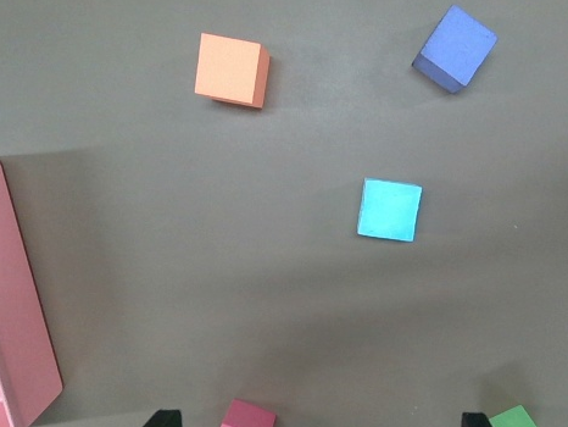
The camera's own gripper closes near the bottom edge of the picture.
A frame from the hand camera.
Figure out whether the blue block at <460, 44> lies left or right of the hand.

Right

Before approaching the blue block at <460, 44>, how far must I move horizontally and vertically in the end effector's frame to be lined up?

Right 4.6 inches / up 9.3 inches

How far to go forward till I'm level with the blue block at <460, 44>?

13.1 inches

